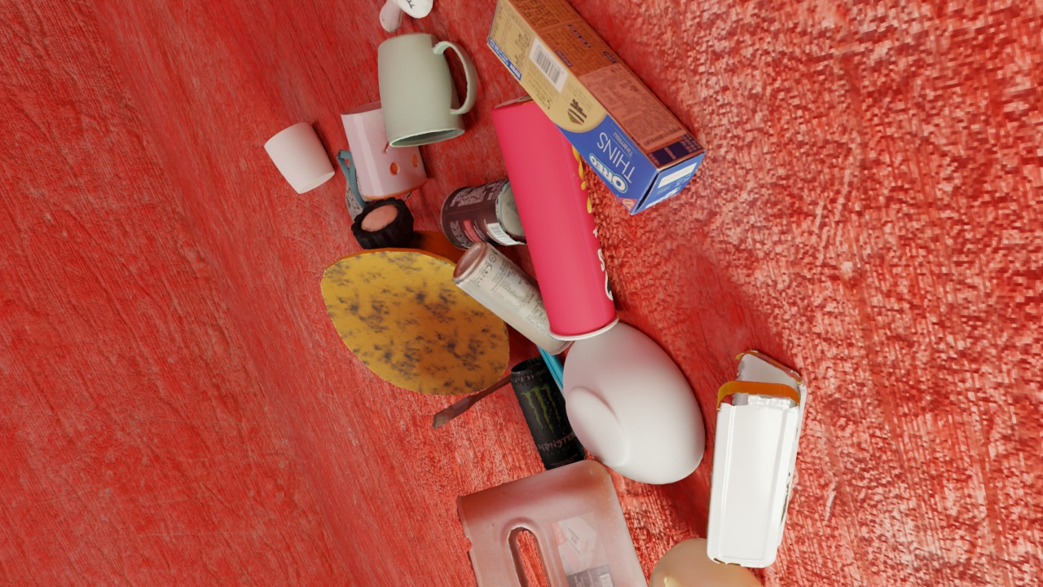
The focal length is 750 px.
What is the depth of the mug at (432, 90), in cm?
78.2
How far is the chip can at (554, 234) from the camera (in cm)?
68.9
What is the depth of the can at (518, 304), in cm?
76.5
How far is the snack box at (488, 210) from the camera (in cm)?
77.5
